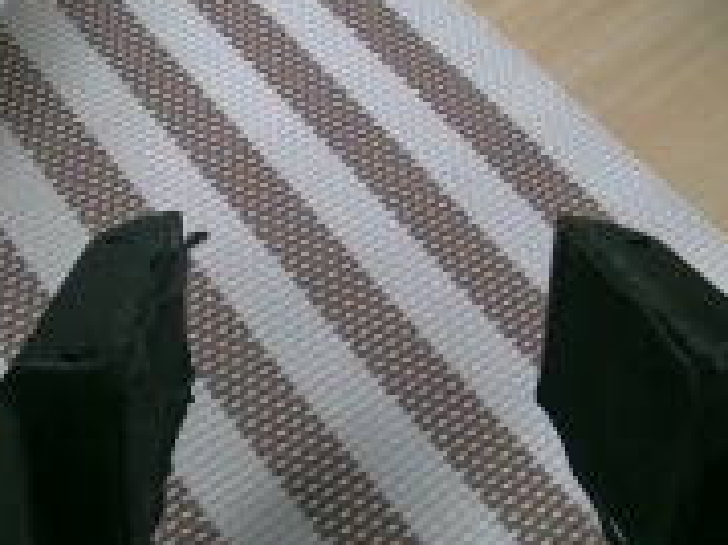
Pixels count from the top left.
Out of the striped placemat at <351, 58> and the spot at <14, 396>, closest to the camera is the spot at <14, 396>.
The camera depth at the spot at <213, 396> is 13.5 cm.
Judging by eye, the spot at <71, 205> is 14.7 cm from the camera.
Measured from the camera, the spot at <290, 107> is 16.5 cm away.
From the viewpoint of this photo, the spot at <359, 420> is 13.7 cm away.
Along the camera's viewing axis, the spot at <282, 294> is 14.5 cm out.
The range from the camera to the spot at <490, 351> is 14.7 cm.
